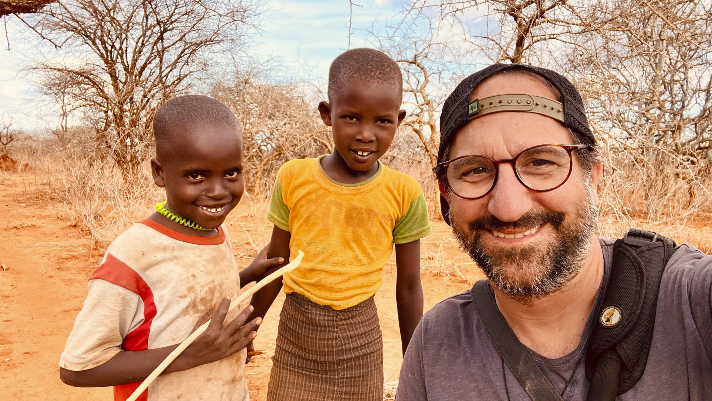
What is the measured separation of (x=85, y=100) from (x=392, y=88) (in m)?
10.1

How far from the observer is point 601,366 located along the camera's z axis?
1.05 meters

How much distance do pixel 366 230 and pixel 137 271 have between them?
0.94m

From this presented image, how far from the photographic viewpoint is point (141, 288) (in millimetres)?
1348

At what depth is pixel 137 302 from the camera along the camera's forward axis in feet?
4.42

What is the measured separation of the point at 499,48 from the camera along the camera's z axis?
4.96 meters

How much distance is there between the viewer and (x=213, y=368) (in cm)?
154

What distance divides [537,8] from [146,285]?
15.0 feet

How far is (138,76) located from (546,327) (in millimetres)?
10747

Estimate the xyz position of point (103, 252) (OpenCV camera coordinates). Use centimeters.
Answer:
(-396, 82, 680)

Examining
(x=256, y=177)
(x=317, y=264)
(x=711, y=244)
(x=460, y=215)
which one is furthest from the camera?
(x=256, y=177)

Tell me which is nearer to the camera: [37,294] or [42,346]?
[42,346]

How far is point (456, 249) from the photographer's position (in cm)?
736

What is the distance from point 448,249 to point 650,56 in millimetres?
5588

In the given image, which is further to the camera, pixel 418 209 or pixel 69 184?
pixel 69 184

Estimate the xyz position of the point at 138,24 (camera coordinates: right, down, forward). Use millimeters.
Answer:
(-5065, -4105, 10094)

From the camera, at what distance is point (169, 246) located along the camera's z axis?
4.74 feet

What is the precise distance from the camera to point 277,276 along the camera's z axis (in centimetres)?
145

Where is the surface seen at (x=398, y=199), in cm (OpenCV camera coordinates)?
(20, 0, 198)

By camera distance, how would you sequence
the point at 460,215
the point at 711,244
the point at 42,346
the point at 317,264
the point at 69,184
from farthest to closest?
1. the point at 69,184
2. the point at 711,244
3. the point at 42,346
4. the point at 317,264
5. the point at 460,215

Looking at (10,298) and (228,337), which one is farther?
(10,298)

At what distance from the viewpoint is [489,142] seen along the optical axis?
1.31m

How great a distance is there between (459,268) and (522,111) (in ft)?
17.9
